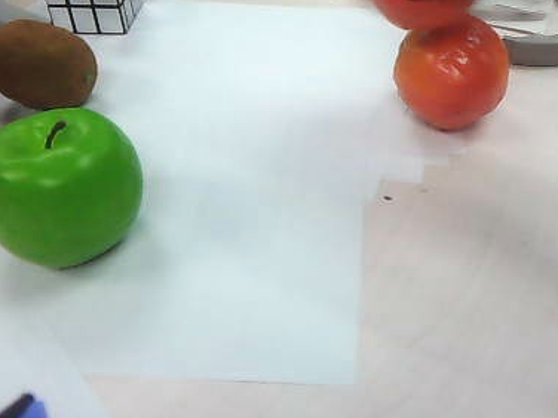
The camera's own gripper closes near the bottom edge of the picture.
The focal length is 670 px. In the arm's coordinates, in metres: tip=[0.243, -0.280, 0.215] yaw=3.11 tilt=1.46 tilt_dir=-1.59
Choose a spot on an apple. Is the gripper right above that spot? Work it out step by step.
Apple: pixel (57, 186)
Going straight down, the gripper lands: below the image
Error right in the image ~ -0.146 m
Error up in the image ~ 0.191 m
Image right, in the arm's axes = (cos(yaw), sin(yaw)) = (cos(3.11), sin(3.11)) = (-1.000, 0.032)
Image up, in the arm's axes = (-sin(yaw), cos(yaw)) = (-0.032, -1.000)
Move = error right * image right + error up * image up = -0.146 * (-1.000, 0.032) + 0.191 * (-0.032, -1.000) = (0.140, -0.196) m
Goal = tip + move = (0.243, -0.280) + (0.140, -0.196) = (0.383, -0.476) m
Distance to move = sqrt(0.140**2 + (-0.196)**2) = 0.241 m
Lined up (within 0.02 m)? 0.241 >= 0.02, so no
